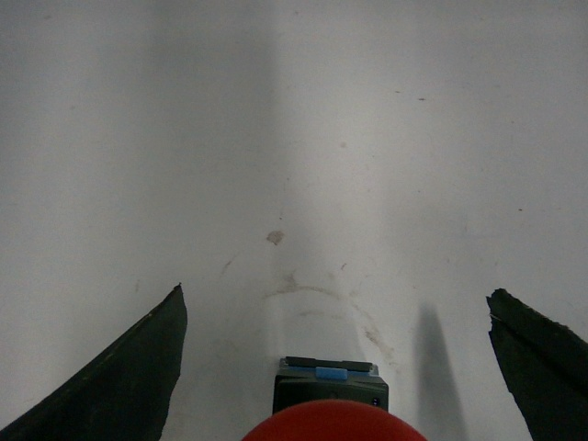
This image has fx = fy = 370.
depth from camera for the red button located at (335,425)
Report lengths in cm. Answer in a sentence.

The red button located at (335,425) sits 6.6 cm from the camera.

